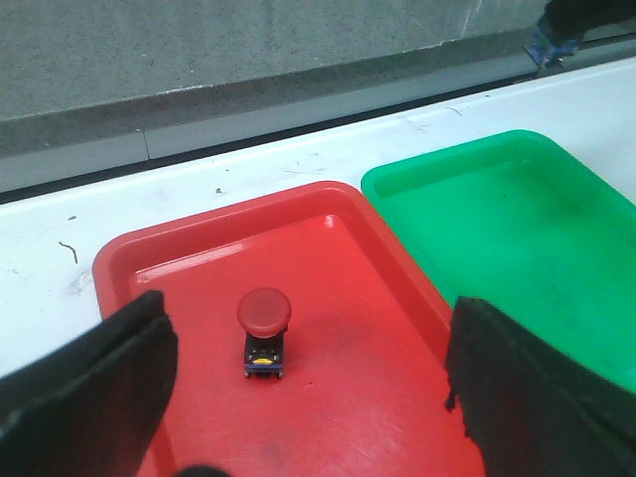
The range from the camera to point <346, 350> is 40.6 cm.
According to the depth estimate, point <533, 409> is 8.0 cm from the camera.
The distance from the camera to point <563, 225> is 52.9 cm.
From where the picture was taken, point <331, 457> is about 34.7 cm away.
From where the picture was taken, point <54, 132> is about 47.1 cm away.
